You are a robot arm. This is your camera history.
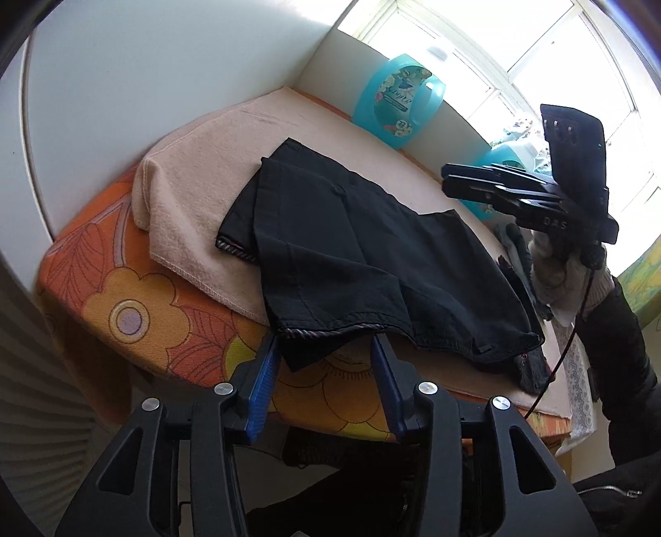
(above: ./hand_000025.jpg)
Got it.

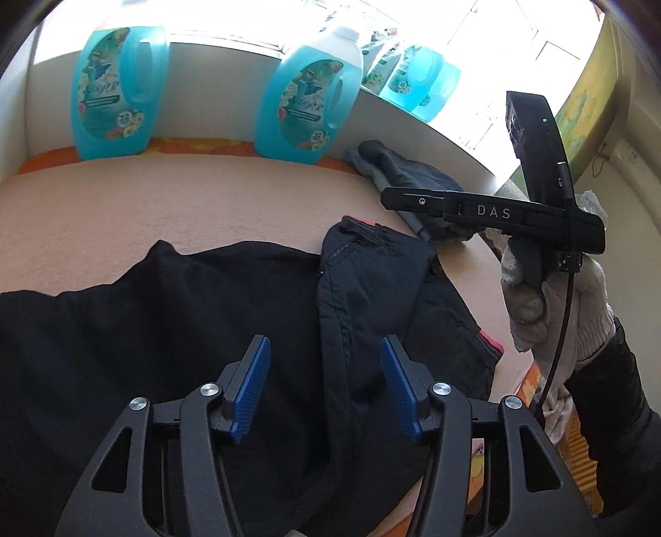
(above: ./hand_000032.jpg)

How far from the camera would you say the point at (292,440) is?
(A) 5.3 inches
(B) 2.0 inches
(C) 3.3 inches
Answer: A
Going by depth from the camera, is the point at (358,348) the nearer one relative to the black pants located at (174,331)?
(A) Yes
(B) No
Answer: B
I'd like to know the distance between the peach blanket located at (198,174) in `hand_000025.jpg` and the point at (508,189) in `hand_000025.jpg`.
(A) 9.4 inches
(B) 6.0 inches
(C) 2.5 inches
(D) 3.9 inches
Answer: A
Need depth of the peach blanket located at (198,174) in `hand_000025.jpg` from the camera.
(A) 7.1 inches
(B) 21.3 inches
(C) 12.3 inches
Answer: A
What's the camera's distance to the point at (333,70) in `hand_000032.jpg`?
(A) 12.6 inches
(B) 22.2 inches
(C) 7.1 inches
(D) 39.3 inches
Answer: A
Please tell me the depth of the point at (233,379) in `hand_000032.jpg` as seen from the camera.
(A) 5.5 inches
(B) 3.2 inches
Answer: B
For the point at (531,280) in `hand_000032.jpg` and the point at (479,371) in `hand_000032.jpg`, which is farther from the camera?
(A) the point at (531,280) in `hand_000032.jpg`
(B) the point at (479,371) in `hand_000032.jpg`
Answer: B
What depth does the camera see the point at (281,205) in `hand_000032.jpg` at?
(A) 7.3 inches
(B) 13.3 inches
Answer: B
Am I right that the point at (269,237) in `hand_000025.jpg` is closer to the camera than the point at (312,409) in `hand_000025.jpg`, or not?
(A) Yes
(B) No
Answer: B
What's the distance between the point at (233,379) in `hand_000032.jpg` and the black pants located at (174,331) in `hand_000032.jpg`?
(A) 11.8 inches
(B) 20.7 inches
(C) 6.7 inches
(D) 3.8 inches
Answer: D
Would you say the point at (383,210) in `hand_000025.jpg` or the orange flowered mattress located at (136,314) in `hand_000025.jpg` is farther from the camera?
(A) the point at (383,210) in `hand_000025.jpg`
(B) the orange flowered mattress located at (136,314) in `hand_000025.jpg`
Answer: A
